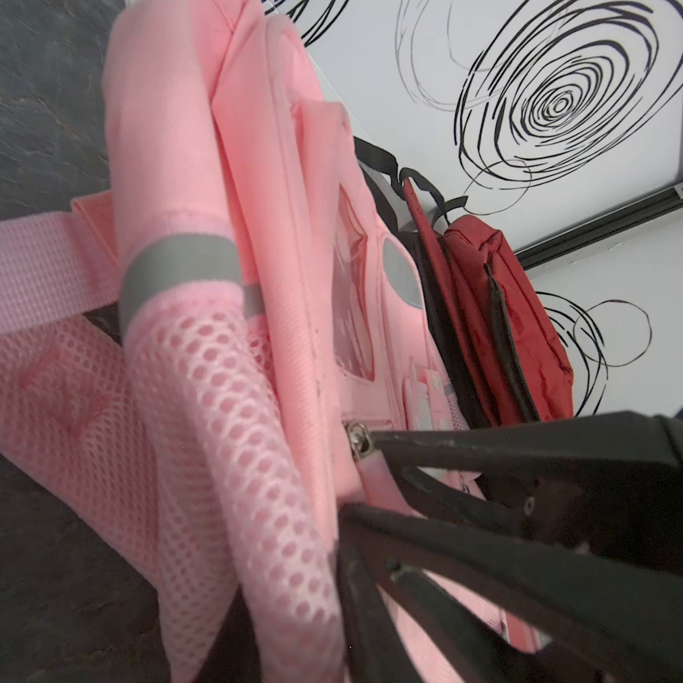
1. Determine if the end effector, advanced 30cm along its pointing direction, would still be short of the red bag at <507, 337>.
No.
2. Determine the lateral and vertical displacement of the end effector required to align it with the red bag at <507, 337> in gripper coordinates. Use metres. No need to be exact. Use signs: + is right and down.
(0.19, 0.07)
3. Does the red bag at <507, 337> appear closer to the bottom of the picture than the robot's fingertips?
No.
